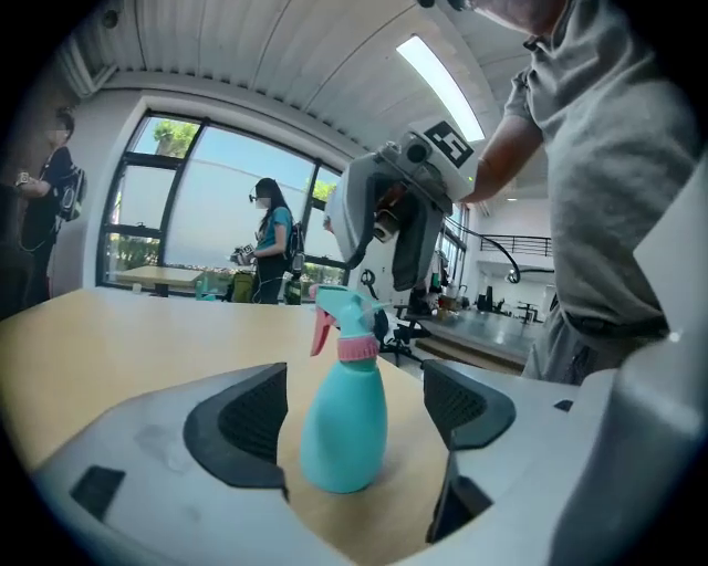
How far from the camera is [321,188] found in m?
2.361

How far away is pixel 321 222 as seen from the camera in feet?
8.141

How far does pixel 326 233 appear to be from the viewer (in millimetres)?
2581

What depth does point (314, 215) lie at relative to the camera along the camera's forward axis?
2.389m

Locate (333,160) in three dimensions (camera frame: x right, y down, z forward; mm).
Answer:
(-378, -1905, 2216)

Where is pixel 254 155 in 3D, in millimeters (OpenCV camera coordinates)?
(-1371, -1720, 1684)

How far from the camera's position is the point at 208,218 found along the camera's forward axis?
1.510 meters

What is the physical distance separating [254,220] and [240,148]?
1.020 meters

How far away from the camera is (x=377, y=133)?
6.024ft

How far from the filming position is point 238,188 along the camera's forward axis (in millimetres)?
1666

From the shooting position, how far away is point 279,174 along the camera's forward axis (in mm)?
1954

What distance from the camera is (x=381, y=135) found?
187.2cm

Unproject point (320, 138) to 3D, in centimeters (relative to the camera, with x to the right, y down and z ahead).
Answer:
(-52.2, -201.4, 184.6)

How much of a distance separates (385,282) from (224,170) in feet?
8.836

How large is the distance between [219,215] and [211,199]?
0.715 feet

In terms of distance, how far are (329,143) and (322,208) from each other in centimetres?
97.1

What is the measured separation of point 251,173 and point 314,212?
3.429 feet
